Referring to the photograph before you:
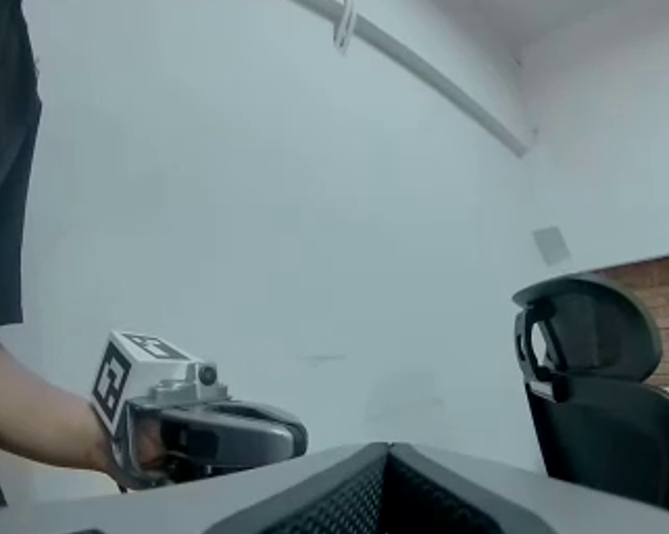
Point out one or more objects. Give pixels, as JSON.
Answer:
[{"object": "chair", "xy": [609, 384]}]

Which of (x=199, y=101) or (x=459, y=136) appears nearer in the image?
(x=199, y=101)

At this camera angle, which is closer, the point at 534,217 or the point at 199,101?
the point at 199,101

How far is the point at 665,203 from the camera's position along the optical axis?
1.064 metres

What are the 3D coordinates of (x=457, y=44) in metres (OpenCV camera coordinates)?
(0.613, -1.229, 1.461)

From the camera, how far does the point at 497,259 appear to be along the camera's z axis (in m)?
1.196

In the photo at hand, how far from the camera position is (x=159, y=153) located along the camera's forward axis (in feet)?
2.108

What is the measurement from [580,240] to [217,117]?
176.8cm

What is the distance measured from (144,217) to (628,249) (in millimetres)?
1960

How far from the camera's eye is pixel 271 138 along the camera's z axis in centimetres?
79.4

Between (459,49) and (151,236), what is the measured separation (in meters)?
1.726

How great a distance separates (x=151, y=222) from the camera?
1.978 feet

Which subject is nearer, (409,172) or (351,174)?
(351,174)

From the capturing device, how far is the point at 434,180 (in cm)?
110.1

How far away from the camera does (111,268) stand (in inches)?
21.54

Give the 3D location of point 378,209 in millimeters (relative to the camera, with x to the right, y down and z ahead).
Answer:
(125, -169, 916)

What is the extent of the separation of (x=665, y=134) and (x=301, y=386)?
2118 mm

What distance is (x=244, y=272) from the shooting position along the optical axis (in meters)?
0.672
